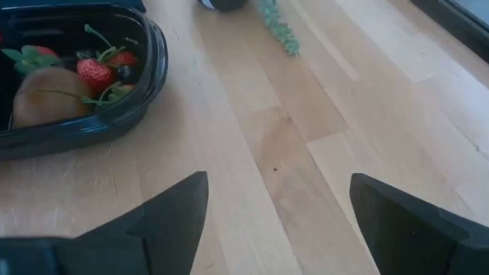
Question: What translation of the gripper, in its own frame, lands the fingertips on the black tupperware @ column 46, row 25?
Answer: Shift 20.8 centimetres to the left, 7.6 centimetres up and 18.1 centimetres forward.

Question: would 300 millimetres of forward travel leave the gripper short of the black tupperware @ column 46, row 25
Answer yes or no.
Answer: No.

